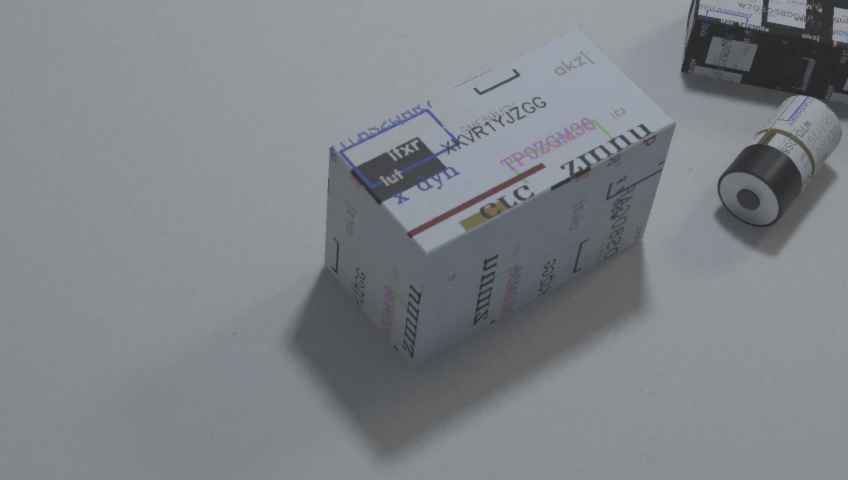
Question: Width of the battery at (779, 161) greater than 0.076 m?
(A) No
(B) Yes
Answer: (A)

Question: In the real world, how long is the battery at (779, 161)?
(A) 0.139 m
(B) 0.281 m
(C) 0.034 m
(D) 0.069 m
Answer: (D)

